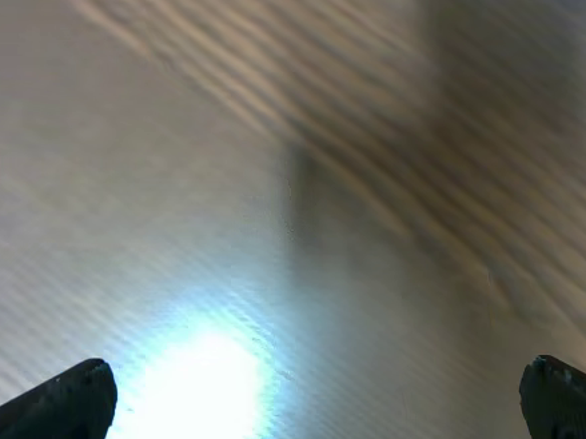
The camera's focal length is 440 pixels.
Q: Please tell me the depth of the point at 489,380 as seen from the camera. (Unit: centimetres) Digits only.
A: 21
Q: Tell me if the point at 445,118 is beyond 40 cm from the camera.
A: no
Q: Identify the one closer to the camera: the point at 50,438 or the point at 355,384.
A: point at 50,438
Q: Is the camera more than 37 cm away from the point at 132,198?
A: no
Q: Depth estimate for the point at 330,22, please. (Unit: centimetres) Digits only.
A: 22
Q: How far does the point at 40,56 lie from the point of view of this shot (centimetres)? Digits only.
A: 23
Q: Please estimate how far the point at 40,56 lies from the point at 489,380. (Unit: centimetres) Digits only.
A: 28
